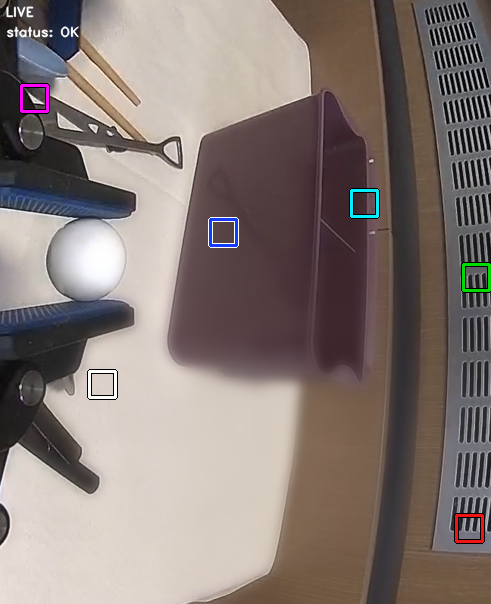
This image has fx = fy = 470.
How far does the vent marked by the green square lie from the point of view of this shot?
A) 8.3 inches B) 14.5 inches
B
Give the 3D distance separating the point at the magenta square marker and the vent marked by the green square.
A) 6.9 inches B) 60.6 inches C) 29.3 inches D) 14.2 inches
D
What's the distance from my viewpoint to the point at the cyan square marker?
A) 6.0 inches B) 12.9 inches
B
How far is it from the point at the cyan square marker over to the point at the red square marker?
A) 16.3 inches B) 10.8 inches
B
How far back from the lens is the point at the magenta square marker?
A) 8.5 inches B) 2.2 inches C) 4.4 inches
A
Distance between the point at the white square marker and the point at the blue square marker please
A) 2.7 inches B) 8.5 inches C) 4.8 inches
C
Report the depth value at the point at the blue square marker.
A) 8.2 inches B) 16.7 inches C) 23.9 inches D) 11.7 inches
D
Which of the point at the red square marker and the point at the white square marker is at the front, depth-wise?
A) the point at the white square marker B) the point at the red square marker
A
